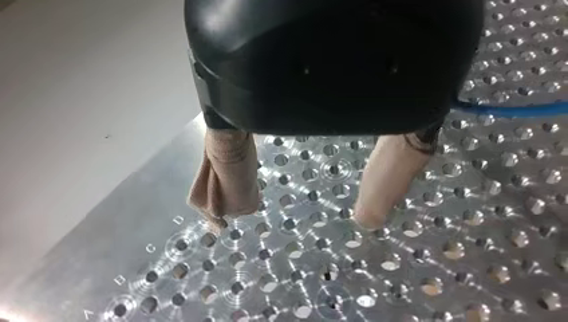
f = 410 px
The distance from the camera to the spot at <2, 235> exceeds that to the spot at <494, 279> by 0.067 metres.
The actual distance between the spot at <2, 235> and the spot at <194, 160> is close to 0.122 metres.
The distance from the camera to the spot at <486, 197> is 0.197 metres.
The spot at <194, 160> and the spot at <523, 153> differ in depth, and the closer of them is the spot at <523, 153>.
Between the spot at <279, 148> and the spot at <370, 295>, the one lying at greater depth is the spot at <279, 148>.
distance from the spot at <486, 197> to the spot at <370, 295> is roughly 0.075 metres
